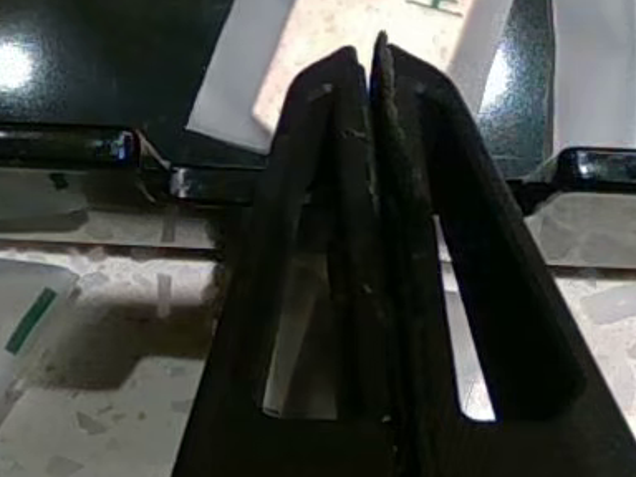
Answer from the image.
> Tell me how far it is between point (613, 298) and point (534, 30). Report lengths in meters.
0.045
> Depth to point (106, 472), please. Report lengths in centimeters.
14.9
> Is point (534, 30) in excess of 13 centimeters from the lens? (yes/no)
yes
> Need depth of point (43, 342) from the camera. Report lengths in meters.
0.152
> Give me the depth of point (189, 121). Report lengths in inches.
6.6
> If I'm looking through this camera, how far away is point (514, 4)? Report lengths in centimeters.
17.2
